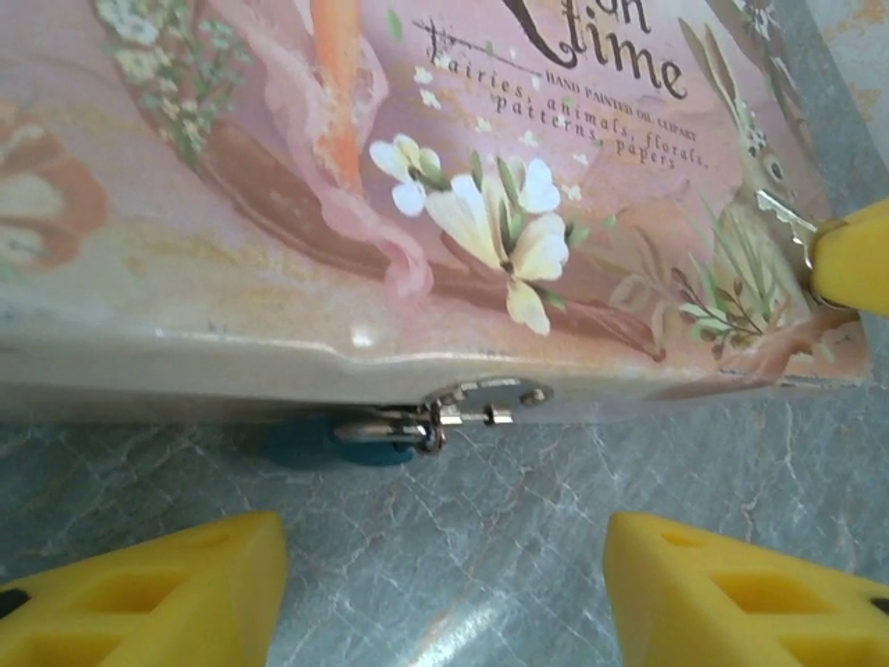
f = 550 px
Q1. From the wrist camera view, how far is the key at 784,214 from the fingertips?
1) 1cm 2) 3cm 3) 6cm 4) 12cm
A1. 4

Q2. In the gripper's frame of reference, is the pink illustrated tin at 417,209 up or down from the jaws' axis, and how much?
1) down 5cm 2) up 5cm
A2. 2

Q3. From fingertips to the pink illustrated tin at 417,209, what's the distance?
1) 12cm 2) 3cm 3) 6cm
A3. 3

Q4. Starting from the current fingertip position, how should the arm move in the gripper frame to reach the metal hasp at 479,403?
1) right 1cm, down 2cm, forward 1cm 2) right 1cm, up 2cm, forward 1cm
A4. 2

